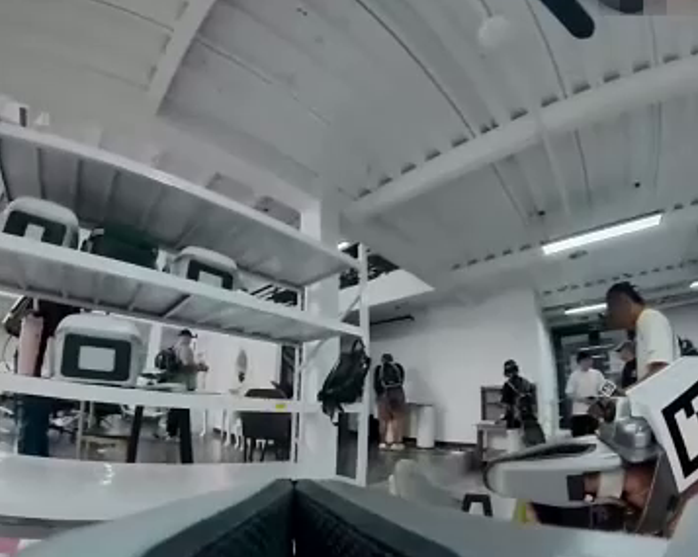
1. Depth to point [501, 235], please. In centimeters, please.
353.3 cm
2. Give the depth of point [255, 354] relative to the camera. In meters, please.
4.480 m
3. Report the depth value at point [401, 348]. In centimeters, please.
568.4 cm
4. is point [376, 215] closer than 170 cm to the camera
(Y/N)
N
